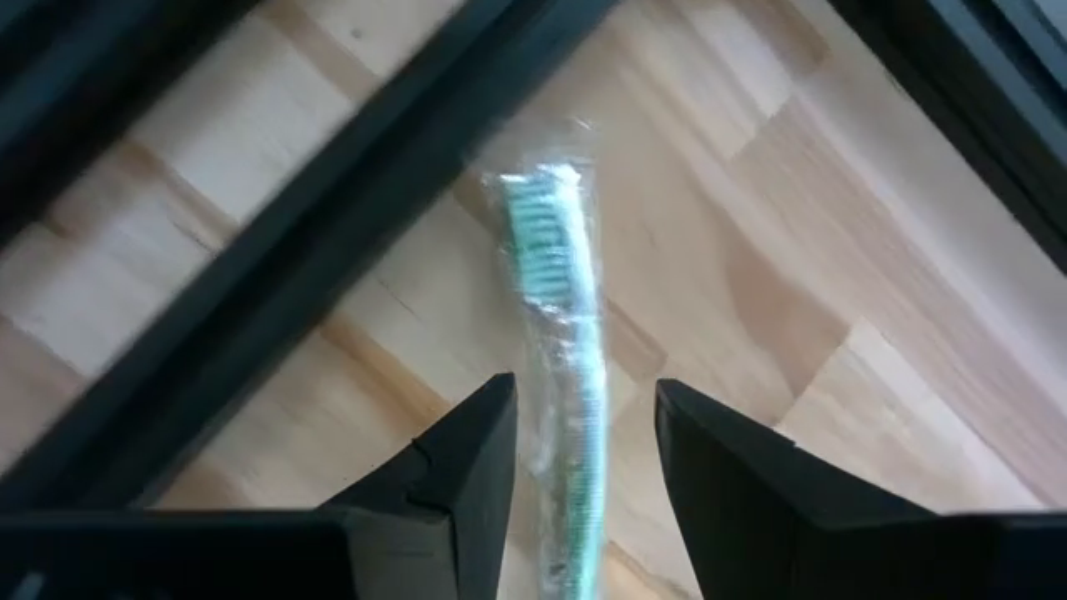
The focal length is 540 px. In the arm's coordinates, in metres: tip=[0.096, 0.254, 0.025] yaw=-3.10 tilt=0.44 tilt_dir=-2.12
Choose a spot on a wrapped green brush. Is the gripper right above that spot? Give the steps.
Wrapped green brush: at (561, 360)
Where the gripper would land: (567, 390)
Gap right in the picture: about -0.002 m
Gap up in the picture: about 0.006 m
Picture right, in the arm's axes = (cos(yaw), sin(yaw)) = (cos(-3.10), sin(-3.10)) = (-0.999, -0.042)
Picture up, in the arm's axes = (-sin(yaw), cos(yaw)) = (0.042, -0.999)
Move = gap right * picture right + gap up * picture up = -0.002 * (-0.999, -0.042) + 0.006 * (0.042, -0.999) = (0.002, -0.006) m
New position = tip + move = (0.096, 0.254) + (0.002, -0.006) = (0.098, 0.248) m
Length of the move = sqrt(0.002^2 + (-0.006)^2) = 0.006 m
Lined up (within 0.02 m)? 0.006 < 0.02, so yes
